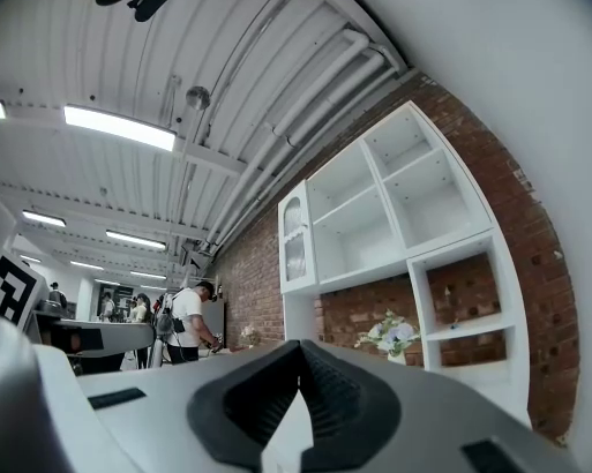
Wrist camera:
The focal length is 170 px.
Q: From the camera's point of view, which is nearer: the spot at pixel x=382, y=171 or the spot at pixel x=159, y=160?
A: spot at pixel x=382, y=171
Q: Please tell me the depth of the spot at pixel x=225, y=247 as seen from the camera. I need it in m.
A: 3.34
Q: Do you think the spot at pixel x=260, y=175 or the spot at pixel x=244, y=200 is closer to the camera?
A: spot at pixel x=260, y=175
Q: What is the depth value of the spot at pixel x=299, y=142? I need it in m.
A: 1.45
